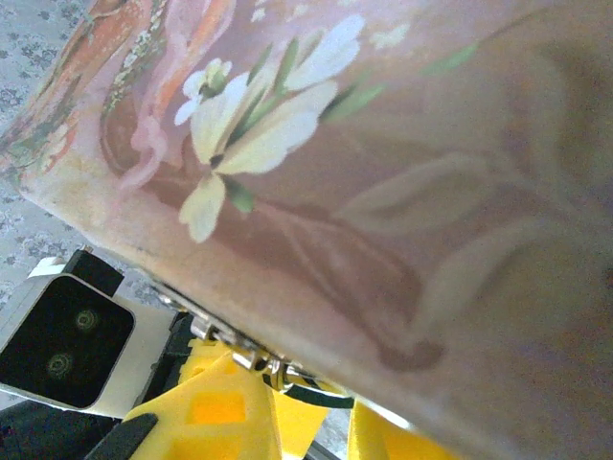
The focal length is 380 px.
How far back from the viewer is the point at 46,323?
5.53 inches

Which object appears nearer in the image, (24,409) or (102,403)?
(102,403)

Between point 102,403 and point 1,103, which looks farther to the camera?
point 1,103

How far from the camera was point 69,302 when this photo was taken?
0.147 meters

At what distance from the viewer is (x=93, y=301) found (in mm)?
155

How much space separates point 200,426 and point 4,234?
64.3cm

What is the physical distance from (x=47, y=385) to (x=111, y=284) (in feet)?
0.147

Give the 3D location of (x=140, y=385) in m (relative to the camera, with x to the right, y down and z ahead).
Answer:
(-0.078, 0.072, 0.172)

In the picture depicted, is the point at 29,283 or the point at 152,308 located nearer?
the point at 29,283

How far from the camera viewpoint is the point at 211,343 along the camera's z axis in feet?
0.511

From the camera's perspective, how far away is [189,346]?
0.538 feet

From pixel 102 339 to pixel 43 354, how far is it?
2.2 centimetres

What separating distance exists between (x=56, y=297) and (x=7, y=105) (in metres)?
0.557

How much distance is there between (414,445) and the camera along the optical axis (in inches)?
2.34

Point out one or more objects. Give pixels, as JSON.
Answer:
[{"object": "padlock", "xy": [321, 392]}, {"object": "box", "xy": [431, 144]}]

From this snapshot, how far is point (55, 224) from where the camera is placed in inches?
22.84

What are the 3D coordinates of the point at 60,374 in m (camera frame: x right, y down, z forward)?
(-0.096, 0.056, 0.143)

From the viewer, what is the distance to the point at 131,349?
0.168 metres
